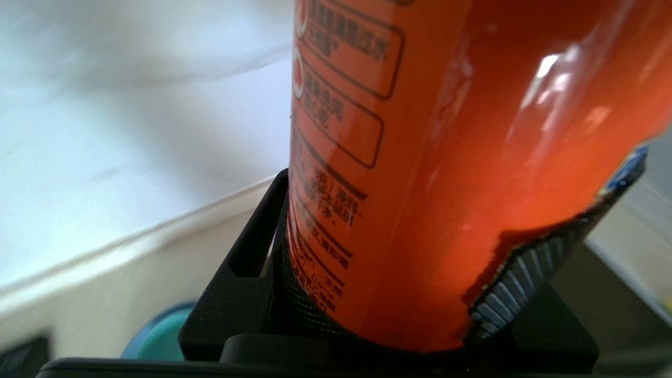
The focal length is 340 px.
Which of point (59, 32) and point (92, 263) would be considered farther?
point (92, 263)

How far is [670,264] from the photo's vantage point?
540 mm

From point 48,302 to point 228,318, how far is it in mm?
645

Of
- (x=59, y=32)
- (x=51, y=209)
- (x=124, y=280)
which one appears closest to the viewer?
(x=59, y=32)

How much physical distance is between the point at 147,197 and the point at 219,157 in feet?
0.363

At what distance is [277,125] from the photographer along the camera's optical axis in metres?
0.482

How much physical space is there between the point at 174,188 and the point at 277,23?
0.852ft

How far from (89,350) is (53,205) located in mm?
228

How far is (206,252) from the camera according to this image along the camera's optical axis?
577mm

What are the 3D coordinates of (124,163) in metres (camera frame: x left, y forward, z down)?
(0.256, 0.406, -0.037)

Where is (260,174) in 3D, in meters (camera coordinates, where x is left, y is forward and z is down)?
(0.119, 0.533, -0.032)

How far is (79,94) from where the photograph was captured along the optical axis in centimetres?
32.9

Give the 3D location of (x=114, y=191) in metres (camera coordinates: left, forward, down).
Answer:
(0.282, 0.427, -0.004)

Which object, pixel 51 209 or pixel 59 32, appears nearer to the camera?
pixel 59 32

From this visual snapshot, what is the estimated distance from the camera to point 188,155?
0.443m

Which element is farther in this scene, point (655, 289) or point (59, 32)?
point (655, 289)

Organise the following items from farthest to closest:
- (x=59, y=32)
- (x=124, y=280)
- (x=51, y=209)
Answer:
(x=124, y=280)
(x=51, y=209)
(x=59, y=32)

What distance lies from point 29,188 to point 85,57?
0.564 ft

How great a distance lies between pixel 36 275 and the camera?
1.513 ft

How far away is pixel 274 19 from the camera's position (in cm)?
37.1

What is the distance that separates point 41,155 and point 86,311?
29.2 cm

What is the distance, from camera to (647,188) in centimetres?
56.8

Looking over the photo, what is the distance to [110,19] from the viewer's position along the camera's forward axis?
0.972 ft
